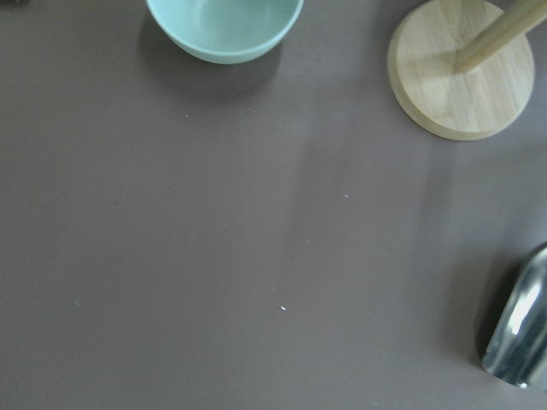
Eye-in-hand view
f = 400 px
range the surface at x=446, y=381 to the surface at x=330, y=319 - 123 millimeters
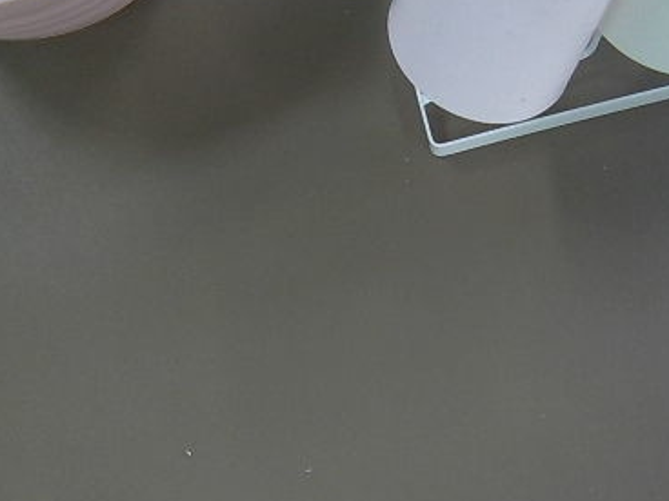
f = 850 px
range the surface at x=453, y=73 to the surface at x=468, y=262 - 120 millimeters
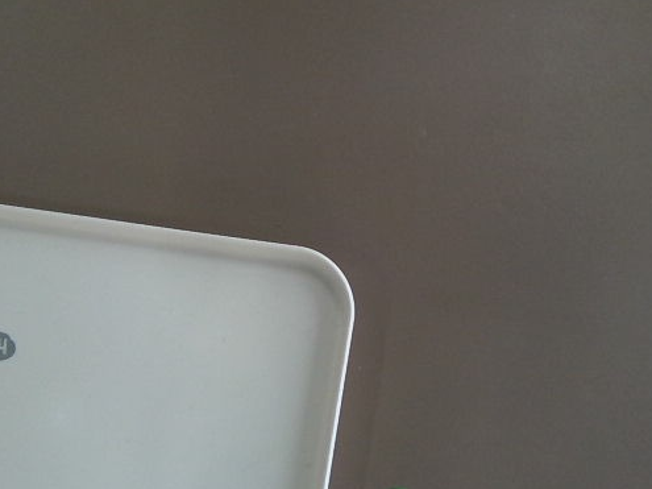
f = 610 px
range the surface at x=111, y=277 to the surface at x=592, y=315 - 262 millimeters
